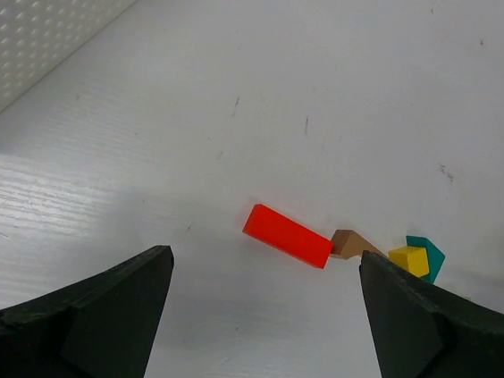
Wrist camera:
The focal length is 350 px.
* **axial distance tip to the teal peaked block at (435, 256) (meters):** 0.10
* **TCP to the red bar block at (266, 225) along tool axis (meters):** 0.09
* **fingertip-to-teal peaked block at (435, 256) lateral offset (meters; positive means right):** 0.16
